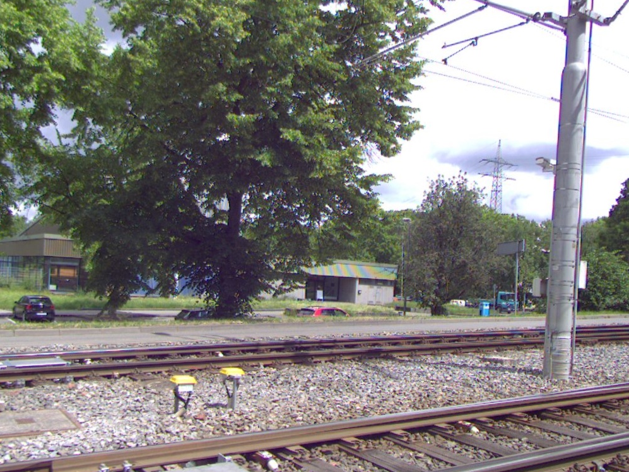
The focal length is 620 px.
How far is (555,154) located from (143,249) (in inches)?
540

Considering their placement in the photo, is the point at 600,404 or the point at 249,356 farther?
the point at 249,356

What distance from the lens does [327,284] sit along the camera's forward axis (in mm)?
71585

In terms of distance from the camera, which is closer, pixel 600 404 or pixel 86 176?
pixel 600 404

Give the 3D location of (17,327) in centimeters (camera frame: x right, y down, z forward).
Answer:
(-668, 196, 1340)

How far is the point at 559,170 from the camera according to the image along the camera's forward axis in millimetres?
10084

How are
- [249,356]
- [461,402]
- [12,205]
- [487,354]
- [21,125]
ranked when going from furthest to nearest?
1. [12,205]
2. [21,125]
3. [487,354]
4. [249,356]
5. [461,402]

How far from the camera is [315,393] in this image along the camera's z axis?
7.43m

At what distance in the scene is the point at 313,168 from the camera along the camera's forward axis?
16.9 m

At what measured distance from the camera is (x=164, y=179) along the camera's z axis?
66.8ft

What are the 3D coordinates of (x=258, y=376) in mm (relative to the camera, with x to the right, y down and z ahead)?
(-799, 1906, 8653)

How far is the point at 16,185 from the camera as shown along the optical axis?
64.0ft

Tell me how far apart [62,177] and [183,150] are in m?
4.23

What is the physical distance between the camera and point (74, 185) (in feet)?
66.1

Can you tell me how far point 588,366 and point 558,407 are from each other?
3.59 m

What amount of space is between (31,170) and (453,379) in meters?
16.6

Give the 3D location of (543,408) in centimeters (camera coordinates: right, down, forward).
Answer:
(261, 191, 725)

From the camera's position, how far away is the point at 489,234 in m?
32.7

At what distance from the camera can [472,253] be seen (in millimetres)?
32492

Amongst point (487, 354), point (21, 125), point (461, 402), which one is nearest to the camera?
point (461, 402)

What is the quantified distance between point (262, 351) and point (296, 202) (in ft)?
50.3

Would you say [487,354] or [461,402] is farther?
[487,354]

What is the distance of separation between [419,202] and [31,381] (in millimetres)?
28543
